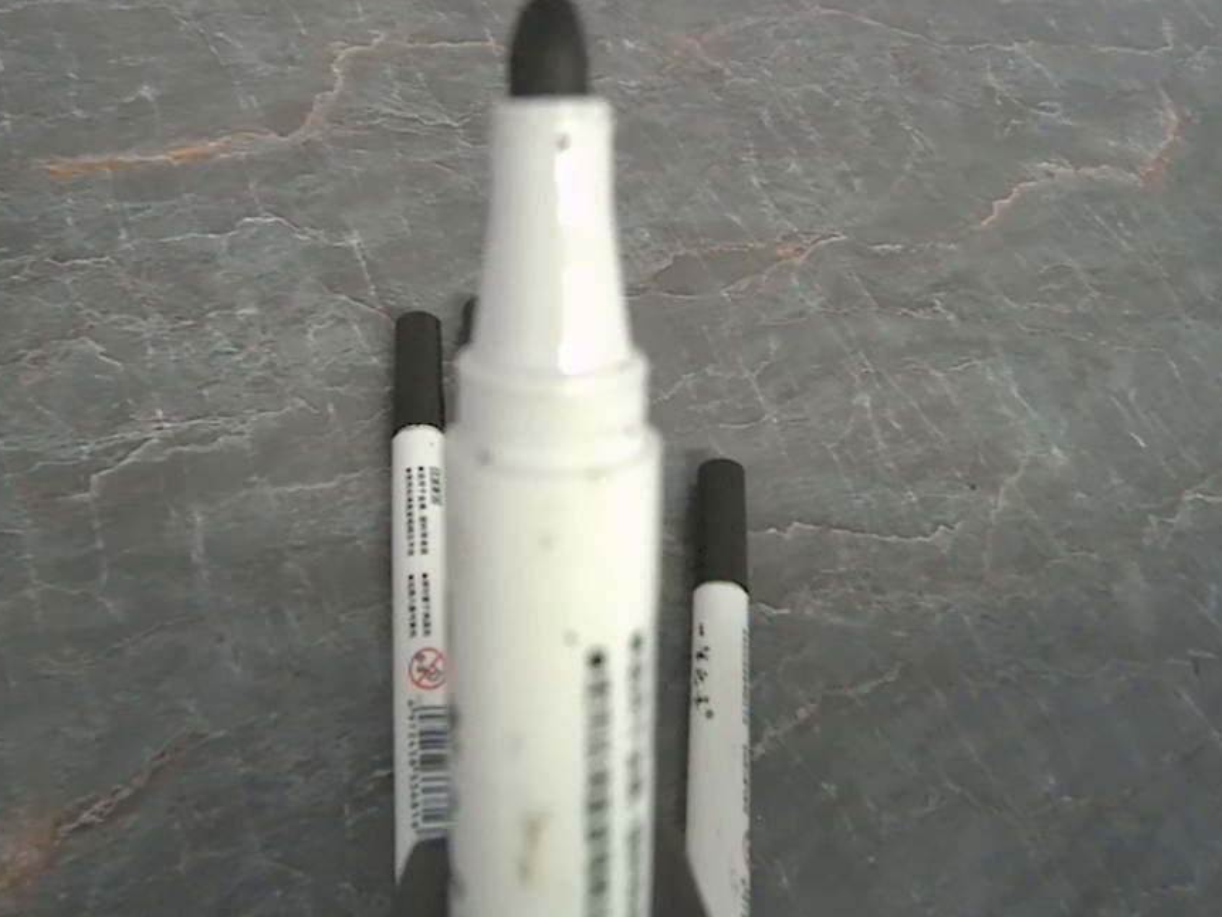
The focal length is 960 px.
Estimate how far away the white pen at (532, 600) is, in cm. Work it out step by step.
Actual span ≈ 1.2 cm
Opposite edges: (455, 599), (654, 602)
Span in pixels = √((654 - 455)² + (602 - 599)²) = 199 px
Distance = focal length × actual span / span in pixels = 960 × 1.2 / 199 = 5.8 cm
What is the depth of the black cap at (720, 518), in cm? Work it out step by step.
Actual span ≈ 3.1 cm
Opposite edges: (720, 459), (720, 579)
Span in pixels = 579 - 459 = 120 px
Distance = focal length × actual span / span in pixels = 960 × 3.1 / 120 = 24.8 cm
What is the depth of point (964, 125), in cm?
40.1
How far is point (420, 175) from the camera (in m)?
0.307
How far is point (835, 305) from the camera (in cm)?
32.4
